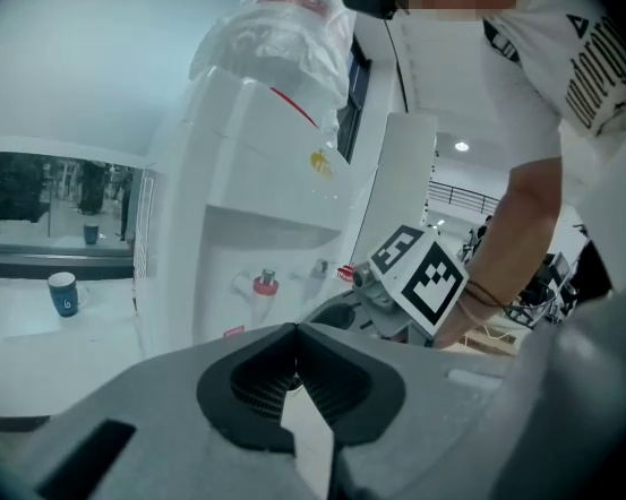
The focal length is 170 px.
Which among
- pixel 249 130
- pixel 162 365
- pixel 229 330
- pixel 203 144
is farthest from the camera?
pixel 229 330

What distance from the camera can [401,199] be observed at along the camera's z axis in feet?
4.018

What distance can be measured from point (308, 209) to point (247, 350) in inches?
6.24

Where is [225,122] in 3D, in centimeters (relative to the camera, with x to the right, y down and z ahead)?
(-5.7, -8.6, 8.9)

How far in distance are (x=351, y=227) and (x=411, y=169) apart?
671mm

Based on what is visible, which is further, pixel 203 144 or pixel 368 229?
pixel 368 229

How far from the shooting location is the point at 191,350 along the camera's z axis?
0.203 feet

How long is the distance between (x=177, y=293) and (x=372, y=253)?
0.176 meters

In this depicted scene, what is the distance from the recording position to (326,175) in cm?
20.3

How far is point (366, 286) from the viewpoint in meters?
0.167

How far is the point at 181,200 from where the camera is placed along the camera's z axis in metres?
0.088

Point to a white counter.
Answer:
(0,346)

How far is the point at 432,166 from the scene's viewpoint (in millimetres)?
1196

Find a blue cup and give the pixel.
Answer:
(63, 292)

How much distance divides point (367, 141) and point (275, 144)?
1.555m

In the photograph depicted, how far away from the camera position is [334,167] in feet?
0.702

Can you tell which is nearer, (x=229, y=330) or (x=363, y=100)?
(x=229, y=330)

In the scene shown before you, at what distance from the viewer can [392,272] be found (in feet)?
0.430

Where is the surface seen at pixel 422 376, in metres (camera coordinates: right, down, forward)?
(0.039, 0.044, 0.048)
